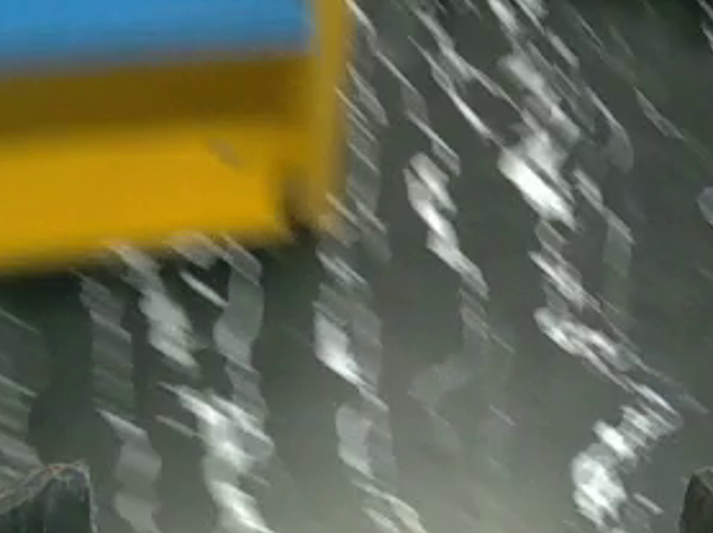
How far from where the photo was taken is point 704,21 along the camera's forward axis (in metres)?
0.529

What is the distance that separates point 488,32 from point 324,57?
188mm

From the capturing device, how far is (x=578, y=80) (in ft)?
1.663

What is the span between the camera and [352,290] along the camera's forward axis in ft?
1.472

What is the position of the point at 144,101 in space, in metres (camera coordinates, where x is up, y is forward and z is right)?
(0.069, 0.445, -0.089)

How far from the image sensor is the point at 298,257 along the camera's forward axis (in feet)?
1.490

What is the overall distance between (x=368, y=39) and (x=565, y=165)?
0.115 m

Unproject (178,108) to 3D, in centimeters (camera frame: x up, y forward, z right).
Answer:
(6.7, 45.1, -7.6)

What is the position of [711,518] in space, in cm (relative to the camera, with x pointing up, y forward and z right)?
(-3.3, 12.8, 4.7)

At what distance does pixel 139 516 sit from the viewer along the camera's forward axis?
15.73 inches

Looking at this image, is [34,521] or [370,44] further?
[370,44]

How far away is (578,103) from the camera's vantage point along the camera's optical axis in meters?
0.501

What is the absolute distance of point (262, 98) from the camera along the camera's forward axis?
1.472ft

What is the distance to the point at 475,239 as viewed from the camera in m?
0.464

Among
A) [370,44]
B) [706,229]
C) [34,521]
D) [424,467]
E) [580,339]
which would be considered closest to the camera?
[34,521]

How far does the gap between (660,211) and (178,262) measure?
0.225 m

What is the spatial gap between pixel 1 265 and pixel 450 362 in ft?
0.642

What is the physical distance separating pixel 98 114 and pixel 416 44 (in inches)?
6.22

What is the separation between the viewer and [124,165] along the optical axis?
0.457 meters

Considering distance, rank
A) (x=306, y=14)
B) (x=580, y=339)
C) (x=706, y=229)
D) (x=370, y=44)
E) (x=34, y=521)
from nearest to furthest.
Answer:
(x=34, y=521), (x=306, y=14), (x=580, y=339), (x=706, y=229), (x=370, y=44)

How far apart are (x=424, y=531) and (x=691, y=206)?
206 millimetres

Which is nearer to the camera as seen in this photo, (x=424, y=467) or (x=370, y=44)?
(x=424, y=467)

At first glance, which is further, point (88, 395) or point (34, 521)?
point (88, 395)
